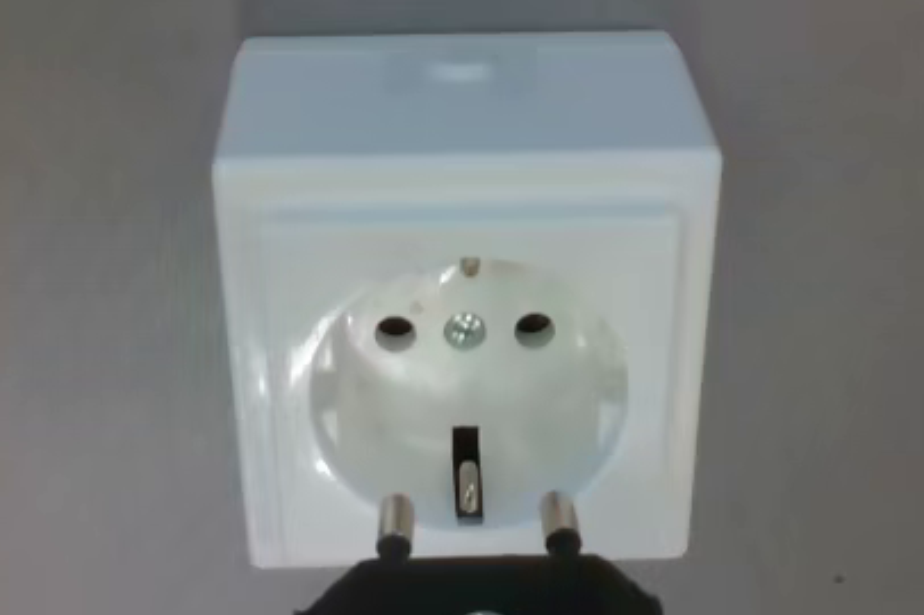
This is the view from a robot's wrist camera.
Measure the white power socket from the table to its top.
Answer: 0.054 m.
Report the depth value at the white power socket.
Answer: 0.176 m.
